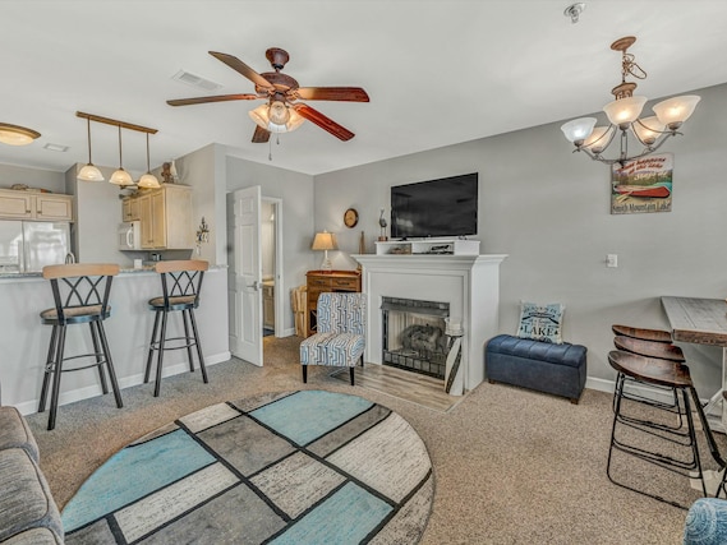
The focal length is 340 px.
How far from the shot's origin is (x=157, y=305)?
325 cm

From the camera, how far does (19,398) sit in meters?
2.78

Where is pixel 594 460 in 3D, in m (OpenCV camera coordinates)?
(1.47, 1.20, 2.13)

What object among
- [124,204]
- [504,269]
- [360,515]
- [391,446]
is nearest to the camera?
[360,515]

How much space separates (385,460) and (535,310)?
223cm

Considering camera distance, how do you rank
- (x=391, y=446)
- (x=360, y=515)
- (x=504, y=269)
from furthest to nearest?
(x=504, y=269) > (x=391, y=446) > (x=360, y=515)

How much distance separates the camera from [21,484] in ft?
3.85

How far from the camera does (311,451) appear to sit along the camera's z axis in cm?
219

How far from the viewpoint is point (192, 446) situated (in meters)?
2.24

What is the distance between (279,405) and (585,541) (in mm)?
2175

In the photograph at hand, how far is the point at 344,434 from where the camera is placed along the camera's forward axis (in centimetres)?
240

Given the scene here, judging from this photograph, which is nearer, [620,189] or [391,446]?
[391,446]

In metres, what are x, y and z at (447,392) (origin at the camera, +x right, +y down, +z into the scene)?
(0.79, 1.13, 3.16)

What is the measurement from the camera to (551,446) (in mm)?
2286

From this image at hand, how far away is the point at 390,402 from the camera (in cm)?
297

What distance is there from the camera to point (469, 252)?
3.53 meters

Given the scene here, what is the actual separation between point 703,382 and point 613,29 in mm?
2775

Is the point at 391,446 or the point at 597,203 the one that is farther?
the point at 597,203

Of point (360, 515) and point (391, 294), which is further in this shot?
point (391, 294)

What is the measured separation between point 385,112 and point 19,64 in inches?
105

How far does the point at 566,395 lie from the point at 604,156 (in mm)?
2178

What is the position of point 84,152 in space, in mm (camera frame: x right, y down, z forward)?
(-3531, -1522, 4328)

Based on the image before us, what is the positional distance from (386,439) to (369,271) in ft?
6.80
